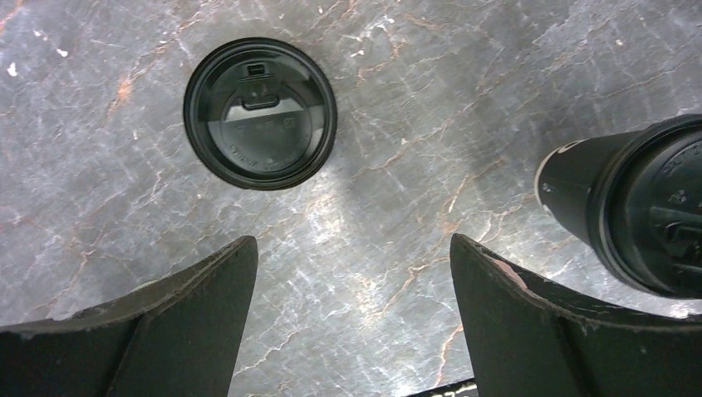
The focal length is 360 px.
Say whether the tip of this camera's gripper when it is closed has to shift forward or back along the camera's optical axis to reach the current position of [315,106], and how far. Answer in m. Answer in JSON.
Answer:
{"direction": "forward", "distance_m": 0.083}

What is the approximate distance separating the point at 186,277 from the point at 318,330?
0.23m

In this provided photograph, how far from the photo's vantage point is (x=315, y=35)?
0.27 metres

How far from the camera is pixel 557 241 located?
0.28 meters

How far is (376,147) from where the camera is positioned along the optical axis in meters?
0.28

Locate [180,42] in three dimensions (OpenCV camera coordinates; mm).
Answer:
(-139, -124, 279)

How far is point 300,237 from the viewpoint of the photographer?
299 mm

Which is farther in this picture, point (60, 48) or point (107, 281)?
point (107, 281)

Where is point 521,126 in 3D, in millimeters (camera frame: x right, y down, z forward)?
(125, -55, 271)

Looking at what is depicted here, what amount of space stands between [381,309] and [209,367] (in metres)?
0.22

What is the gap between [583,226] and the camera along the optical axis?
19.1 centimetres

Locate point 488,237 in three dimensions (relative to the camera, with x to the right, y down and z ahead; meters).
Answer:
(0.106, 0.031, 0.287)

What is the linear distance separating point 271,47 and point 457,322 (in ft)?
0.83

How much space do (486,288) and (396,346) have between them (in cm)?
22.6

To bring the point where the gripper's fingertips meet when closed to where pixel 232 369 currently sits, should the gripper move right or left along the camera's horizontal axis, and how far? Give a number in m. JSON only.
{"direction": "left", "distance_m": 0.039}

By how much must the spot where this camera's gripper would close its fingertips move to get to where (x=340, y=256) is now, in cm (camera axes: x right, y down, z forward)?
(-1.1, 2.9, 15.0)

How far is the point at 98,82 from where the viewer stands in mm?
289

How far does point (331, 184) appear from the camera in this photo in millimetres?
289

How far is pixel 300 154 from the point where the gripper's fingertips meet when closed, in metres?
0.11

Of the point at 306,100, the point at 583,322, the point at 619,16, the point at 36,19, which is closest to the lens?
the point at 583,322

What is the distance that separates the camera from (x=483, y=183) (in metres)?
0.28

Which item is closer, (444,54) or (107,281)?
(444,54)

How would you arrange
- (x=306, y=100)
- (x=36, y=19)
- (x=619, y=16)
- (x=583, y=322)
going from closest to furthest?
(x=583, y=322)
(x=306, y=100)
(x=619, y=16)
(x=36, y=19)

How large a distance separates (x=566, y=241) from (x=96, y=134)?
0.40 meters

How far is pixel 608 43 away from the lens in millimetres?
256

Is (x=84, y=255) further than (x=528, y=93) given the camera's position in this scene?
Yes

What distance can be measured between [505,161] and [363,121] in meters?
0.11
